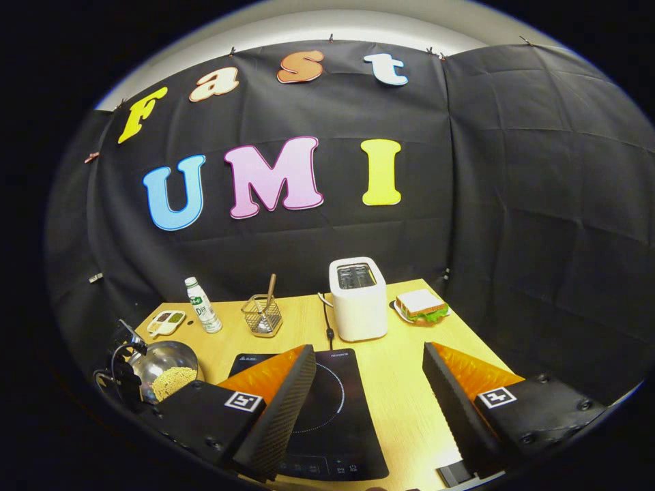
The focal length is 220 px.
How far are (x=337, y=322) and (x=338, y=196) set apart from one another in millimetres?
576

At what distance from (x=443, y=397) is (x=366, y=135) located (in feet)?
3.259

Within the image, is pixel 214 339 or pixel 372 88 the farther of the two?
pixel 372 88

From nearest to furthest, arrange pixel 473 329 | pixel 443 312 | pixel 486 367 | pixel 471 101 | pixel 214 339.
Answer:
pixel 486 367, pixel 443 312, pixel 214 339, pixel 471 101, pixel 473 329

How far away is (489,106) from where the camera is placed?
2.007ft

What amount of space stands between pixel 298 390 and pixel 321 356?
348 mm

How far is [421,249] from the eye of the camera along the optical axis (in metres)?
0.992

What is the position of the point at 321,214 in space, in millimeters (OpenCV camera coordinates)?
(-29, -143, 893)

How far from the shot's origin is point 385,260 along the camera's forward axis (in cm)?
97.2

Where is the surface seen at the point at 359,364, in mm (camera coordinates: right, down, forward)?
(62, 305, 428)

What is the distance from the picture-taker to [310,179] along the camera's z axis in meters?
0.852

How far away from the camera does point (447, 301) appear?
1092 mm

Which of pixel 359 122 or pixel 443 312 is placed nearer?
pixel 443 312

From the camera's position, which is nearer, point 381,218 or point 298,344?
point 298,344

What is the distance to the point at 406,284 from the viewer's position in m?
0.784

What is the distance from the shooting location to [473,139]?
77.4 centimetres

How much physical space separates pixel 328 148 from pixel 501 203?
2.596 feet

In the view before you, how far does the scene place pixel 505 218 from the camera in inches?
27.73

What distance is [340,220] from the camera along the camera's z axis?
90.7cm

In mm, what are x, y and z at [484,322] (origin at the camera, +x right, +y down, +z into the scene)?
(775, 447, 843)

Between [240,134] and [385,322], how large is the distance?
942 mm

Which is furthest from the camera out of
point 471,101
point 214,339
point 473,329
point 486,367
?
point 473,329

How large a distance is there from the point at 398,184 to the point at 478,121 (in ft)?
1.892
